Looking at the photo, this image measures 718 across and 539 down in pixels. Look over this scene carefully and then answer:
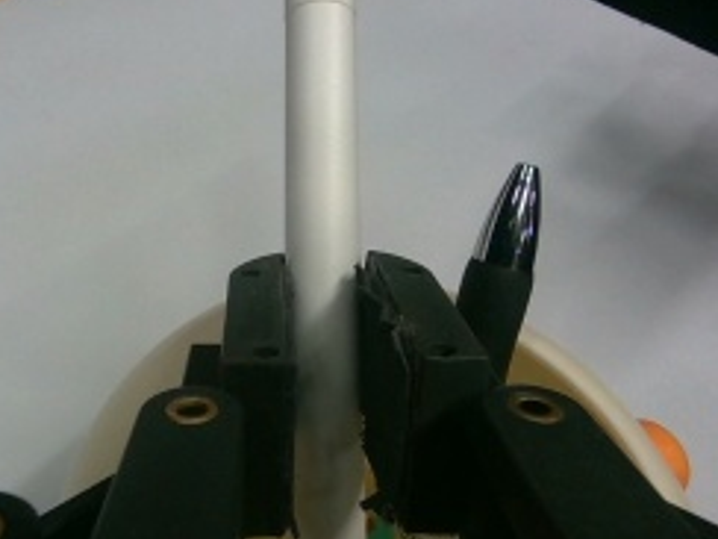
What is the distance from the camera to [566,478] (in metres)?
0.07

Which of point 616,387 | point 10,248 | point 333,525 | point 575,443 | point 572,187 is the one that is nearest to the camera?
point 575,443

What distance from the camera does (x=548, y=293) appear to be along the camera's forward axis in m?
0.27

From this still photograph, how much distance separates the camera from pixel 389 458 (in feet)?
0.28

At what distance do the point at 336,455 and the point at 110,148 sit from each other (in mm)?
211

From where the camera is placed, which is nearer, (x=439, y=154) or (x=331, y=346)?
(x=331, y=346)

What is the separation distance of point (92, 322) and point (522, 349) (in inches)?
5.89

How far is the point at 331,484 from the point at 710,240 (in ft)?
0.88

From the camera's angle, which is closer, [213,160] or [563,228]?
[213,160]

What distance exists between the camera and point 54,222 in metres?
0.23

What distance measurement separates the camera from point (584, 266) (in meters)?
0.28

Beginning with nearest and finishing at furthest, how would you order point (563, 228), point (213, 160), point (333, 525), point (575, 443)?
point (575, 443)
point (333, 525)
point (213, 160)
point (563, 228)

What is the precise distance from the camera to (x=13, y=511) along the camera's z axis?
0.190 feet

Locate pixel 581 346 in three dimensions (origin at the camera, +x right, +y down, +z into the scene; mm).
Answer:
(82, 29, 252)

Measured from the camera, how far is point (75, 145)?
0.854 ft

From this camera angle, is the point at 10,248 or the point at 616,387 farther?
the point at 616,387

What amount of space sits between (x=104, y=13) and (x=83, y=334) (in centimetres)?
20.3

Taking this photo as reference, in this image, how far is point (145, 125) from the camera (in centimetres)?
27.8

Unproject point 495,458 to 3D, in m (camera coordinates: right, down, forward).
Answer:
(0.014, 0.020, 0.071)

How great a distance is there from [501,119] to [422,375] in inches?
11.02

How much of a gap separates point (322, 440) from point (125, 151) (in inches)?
8.12

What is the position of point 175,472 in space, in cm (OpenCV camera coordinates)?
(-1.8, 2.0, 6.1)

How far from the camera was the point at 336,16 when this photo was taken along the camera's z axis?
10.2cm
